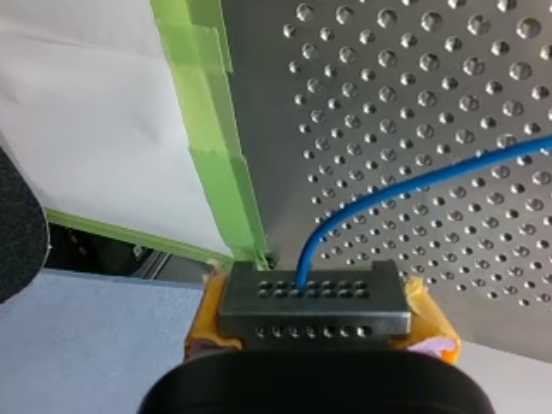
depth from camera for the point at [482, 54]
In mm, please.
Around 229 millimeters.
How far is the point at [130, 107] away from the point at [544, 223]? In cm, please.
Around 27 centimeters.
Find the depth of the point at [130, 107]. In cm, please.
Around 36 centimeters.
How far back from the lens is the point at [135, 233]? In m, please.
Around 0.50 meters.
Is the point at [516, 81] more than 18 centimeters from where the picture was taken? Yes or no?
Yes.
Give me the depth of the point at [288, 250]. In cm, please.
Around 41 centimeters.
